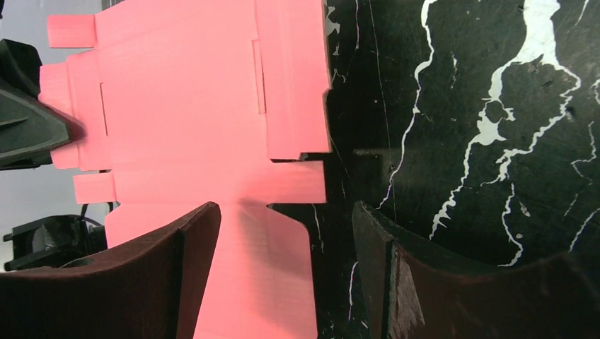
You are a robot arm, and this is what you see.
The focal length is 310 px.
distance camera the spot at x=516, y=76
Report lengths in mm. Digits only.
100
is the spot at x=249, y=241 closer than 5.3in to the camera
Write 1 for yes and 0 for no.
0
